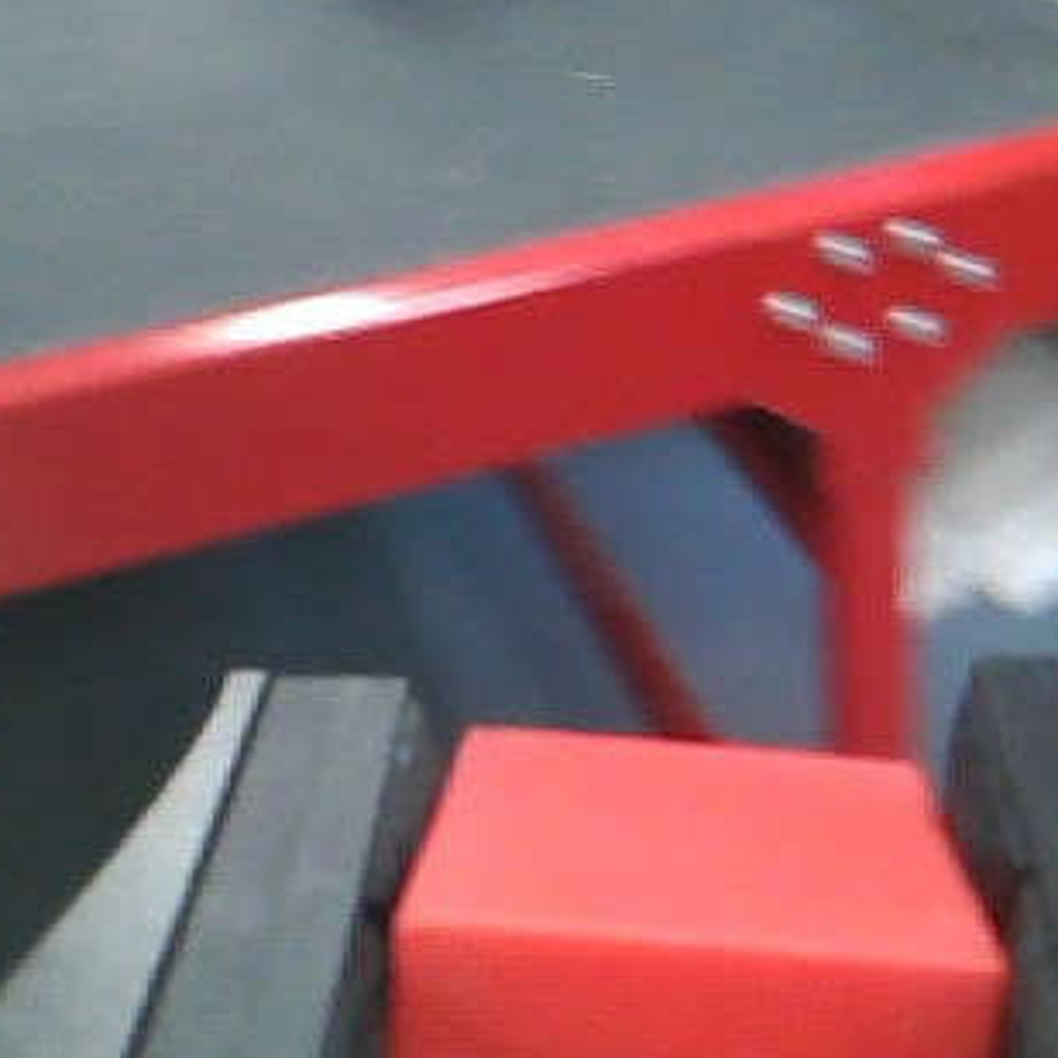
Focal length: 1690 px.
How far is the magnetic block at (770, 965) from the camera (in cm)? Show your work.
Actual size ≈ 3.4 cm
Edge pixels: (393, 965), (1004, 965)
Size in pixels = 1004 - 393 = 611 px
Depth = focal length · actual size / size in pixels = 1690 · 3.4 / 611 = 9.4 cm
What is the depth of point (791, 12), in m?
1.08
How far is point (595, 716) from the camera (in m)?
1.65
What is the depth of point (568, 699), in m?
1.69
